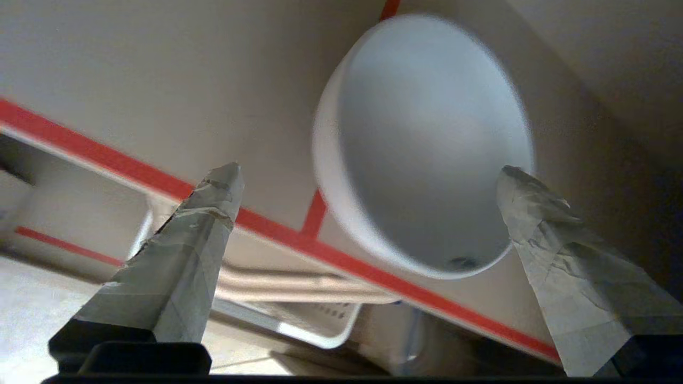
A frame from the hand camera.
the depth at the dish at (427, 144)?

0.198 m.

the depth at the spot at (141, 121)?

0.149 m.

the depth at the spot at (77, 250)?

0.475 m.

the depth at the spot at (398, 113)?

0.188 m.

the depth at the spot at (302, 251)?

0.184 m.

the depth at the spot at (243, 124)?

0.171 m.

